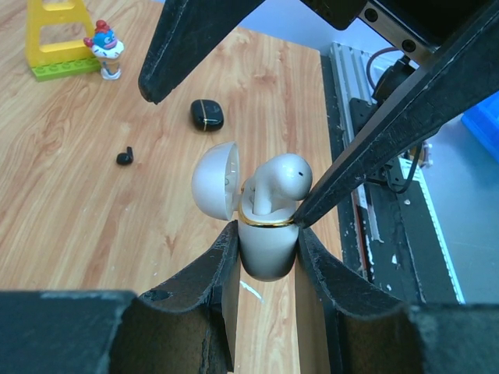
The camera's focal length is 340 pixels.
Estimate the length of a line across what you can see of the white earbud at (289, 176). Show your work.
Actual size ≈ 2.1 cm
Edge pixels: (254, 192), (310, 168)
Size in the image = √((310 − 254)² + (192 − 168)²) = 61 px
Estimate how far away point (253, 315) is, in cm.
33.9
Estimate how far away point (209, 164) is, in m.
0.114
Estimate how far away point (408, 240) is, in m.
0.461
